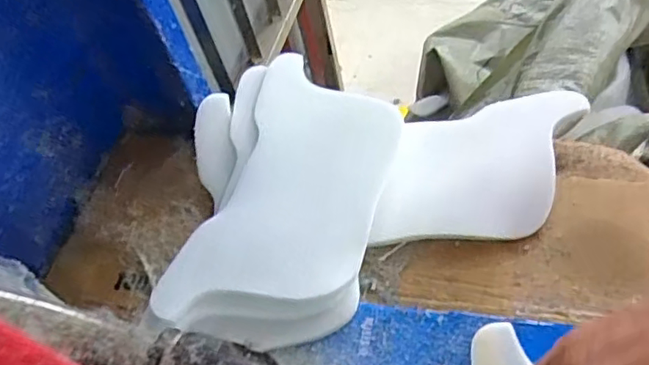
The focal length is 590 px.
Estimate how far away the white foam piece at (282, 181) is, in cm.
47.3
